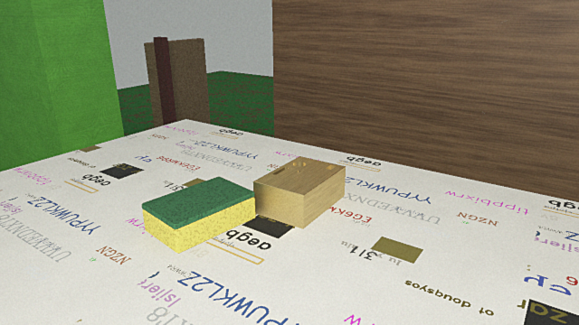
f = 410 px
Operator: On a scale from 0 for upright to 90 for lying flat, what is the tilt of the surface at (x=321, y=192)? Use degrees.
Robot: 0
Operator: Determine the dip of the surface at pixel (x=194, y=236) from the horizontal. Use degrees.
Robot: 90
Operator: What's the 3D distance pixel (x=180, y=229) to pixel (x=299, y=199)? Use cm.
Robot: 12.2
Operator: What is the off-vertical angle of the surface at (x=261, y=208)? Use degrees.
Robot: 0
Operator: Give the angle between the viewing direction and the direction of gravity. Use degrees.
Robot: 69
